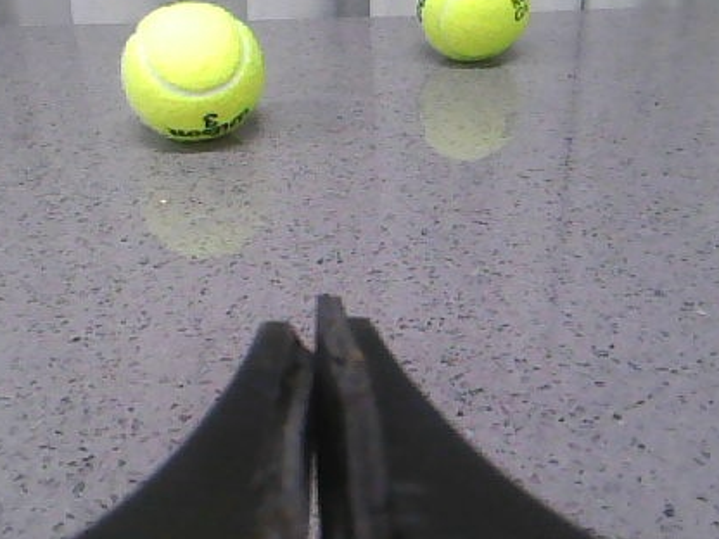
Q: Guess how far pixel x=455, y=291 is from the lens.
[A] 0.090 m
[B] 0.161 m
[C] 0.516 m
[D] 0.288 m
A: [D]
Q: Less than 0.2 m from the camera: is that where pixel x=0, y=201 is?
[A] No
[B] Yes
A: [A]
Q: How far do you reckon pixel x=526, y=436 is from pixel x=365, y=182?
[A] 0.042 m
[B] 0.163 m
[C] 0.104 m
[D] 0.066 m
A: [B]
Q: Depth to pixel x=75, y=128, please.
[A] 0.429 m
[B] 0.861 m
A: [A]
